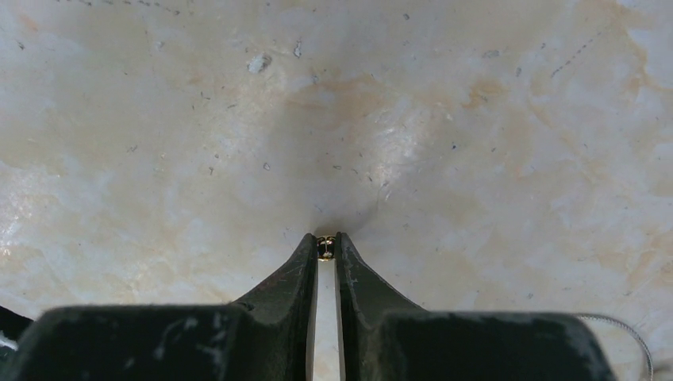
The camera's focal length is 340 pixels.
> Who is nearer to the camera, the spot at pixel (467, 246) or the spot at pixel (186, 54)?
the spot at pixel (186, 54)
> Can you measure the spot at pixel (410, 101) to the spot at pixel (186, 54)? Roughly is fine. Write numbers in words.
eight centimetres
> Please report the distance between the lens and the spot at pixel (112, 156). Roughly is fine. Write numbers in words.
fourteen centimetres
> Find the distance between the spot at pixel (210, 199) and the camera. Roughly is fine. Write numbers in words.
fourteen centimetres
